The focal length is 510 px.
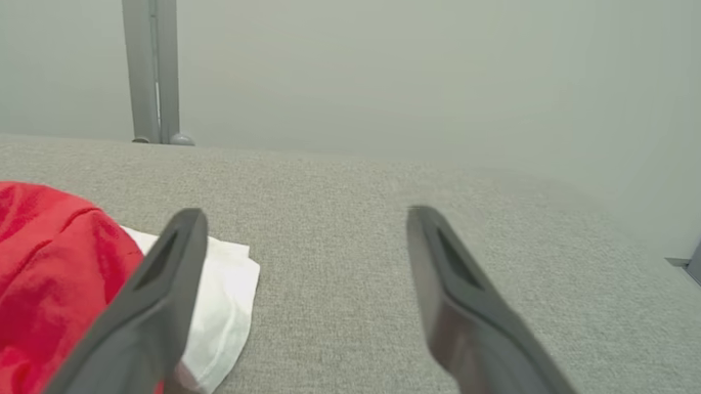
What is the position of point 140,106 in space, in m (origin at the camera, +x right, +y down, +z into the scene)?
(-0.323, -0.138, 0.733)

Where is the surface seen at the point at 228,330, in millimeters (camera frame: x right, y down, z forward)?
(-61, 67, 247)

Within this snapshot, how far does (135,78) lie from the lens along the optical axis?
2.331 ft

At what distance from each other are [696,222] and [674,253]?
0.069m

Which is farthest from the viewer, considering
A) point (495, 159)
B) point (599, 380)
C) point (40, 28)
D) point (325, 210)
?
point (495, 159)

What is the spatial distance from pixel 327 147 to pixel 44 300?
0.669 metres

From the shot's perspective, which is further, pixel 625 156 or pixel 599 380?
pixel 625 156

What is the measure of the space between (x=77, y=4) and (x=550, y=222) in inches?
25.57

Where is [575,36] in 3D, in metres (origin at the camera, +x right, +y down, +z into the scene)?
(0.325, -0.235, 0.766)

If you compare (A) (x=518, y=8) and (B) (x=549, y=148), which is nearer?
(A) (x=518, y=8)

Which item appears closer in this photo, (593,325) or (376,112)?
(593,325)

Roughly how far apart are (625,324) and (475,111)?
52.1 cm

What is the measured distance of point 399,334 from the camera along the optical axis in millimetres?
285

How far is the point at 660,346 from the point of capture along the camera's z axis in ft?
1.060

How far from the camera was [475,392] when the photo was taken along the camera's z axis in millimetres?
76

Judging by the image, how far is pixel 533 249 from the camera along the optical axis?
0.391 meters

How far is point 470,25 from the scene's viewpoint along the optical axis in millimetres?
741

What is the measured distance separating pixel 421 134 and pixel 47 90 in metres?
0.581

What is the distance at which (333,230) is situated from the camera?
0.363 meters

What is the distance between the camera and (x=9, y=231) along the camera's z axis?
0.175 m

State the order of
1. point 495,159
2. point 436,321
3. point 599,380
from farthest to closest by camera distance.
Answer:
1. point 495,159
2. point 599,380
3. point 436,321

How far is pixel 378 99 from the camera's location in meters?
0.781

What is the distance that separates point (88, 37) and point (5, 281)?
0.628 meters
